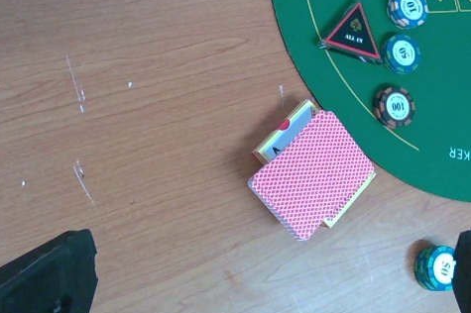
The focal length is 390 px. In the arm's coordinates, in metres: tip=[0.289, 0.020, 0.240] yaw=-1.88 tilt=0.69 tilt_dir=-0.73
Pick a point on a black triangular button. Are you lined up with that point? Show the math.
Black triangular button: pixel (351, 37)
Going straight down, the gripper lands at: (184, 209)
Gap right in the image ≈ 0.148 m
Gap up in the image ≈ 0.158 m
Image right, in the arm's axes = (cos(yaw), sin(yaw)) = (cos(-1.88), sin(-1.88)) = (-0.304, -0.953)
Image up, in the arm's axes = (-sin(yaw), cos(yaw)) = (0.953, -0.304)
Move = gap right * image right + gap up * image up = 0.148 * (-0.304, -0.953) + 0.158 * (0.953, -0.304) = (0.106, -0.189) m
New position = tip + move = (0.289, 0.020) + (0.106, -0.189) = (0.395, -0.169) m
Length of the move = sqrt(0.106^2 + (-0.189)^2) = 0.217 m
Lined up (within 0.02 m)? 0.217 >= 0.02, so no
